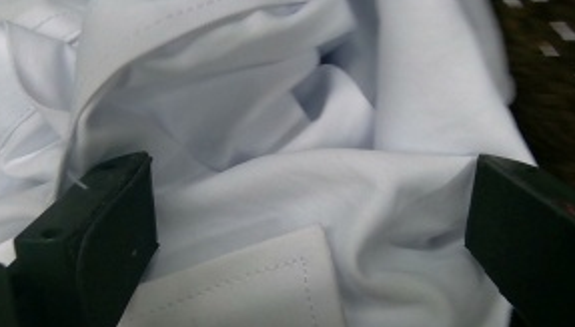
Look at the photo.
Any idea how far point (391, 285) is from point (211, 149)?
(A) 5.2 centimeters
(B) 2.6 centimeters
(A)
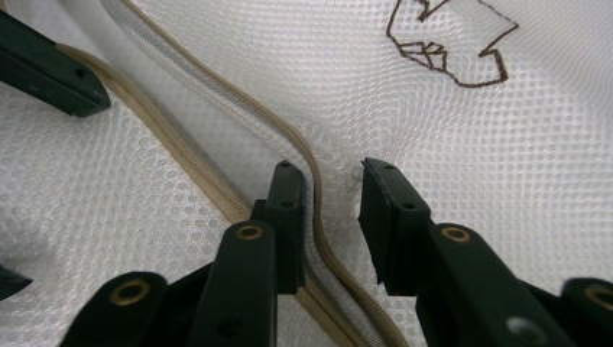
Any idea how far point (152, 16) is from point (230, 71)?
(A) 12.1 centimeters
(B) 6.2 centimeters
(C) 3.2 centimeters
(C)
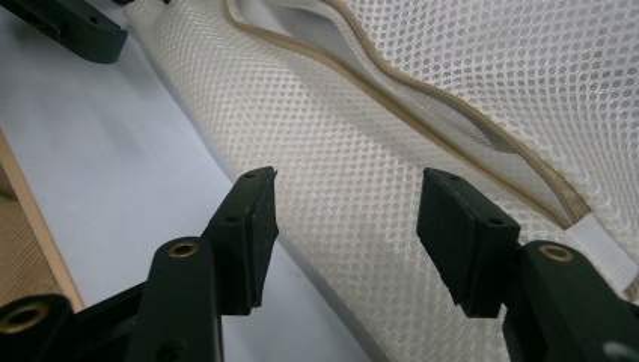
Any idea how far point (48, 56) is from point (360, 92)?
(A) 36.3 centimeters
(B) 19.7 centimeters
(B)
